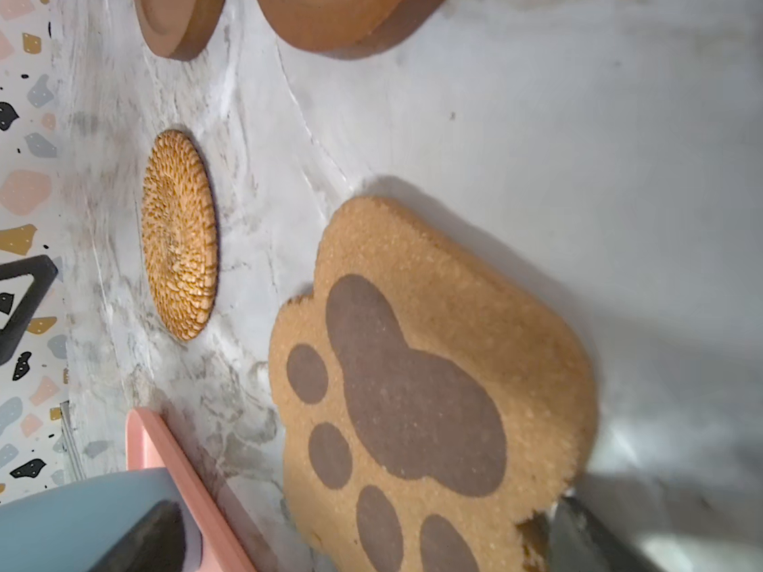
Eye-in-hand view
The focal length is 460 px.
Tell me the horizontal and vertical moves to align the end effector with the paw-shaped coaster at (x=433, y=378). In centimetres, please.
right: 1.6, then up: 1.3

Tell me the along-axis distance from the gripper's tips to the paw-shaped coaster at (x=433, y=378). In centimetres, please. Just the number.
2.8

